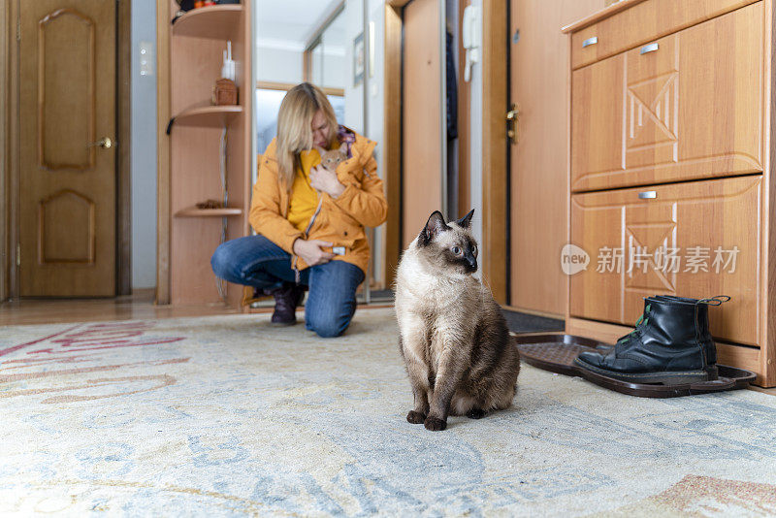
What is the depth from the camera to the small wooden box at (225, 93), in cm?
347.7
